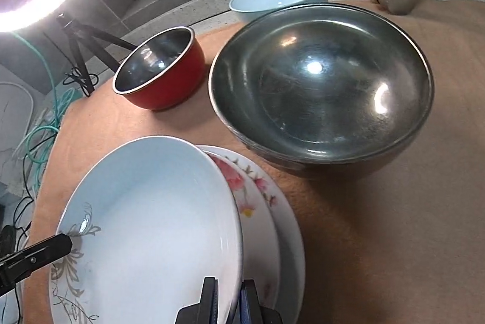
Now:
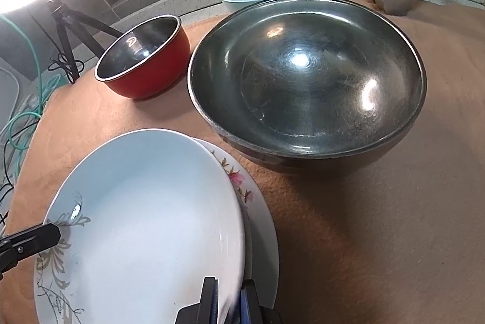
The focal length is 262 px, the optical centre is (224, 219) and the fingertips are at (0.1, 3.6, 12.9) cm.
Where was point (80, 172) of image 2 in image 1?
[88, 183]
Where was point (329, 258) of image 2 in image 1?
[350, 257]
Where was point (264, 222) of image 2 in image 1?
[288, 225]
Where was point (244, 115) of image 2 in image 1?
[264, 123]
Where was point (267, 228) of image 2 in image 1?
[292, 231]
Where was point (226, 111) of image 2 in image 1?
[247, 120]
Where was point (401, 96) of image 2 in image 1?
[411, 97]
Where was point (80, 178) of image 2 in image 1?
[88, 189]
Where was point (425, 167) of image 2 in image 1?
[437, 165]
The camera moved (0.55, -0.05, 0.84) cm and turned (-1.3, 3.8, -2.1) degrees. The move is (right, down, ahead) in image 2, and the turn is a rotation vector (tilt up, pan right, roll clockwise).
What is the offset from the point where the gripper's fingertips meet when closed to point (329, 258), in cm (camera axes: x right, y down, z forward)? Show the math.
In image 1: (350, 257)
Lens distortion: too large to triangulate
Depth by eye ≈ 15.7 cm
Right of the camera ≈ 6.7 cm
Down from the camera ≈ 2.5 cm
Offset = (right, down, depth) − fingertips = (6.7, 2.5, 15.7) − (0.1, 3.6, 12.9) = (6.6, -1.1, 2.8) cm
If I closed now, would that point be between the fingertips? no
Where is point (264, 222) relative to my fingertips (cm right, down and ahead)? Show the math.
In image 1: (288, 225)
Lens distortion: small
With the camera's turn undone = (288, 225) rotated by (1.3, -3.8, 2.1) degrees = (270, 221)
Shift in x = 270 − 264 = 6 px, too small to triangulate
Depth by eye ≈ 14.9 cm
Right of the camera = (x − centre x) × depth / focal length = (264 − 224) × 14.9 / 262 = 2.3 cm
Down from the camera = (y − centre y) × depth / focal length = (222 − 219) × 14.9 / 262 = 0.2 cm
Offset = (right, down, depth) − fingertips = (2.3, 0.2, 14.9) − (0.1, 3.6, 12.9) = (2.2, -3.4, 2.0) cm
If I closed now, would that point be between the fingertips? no
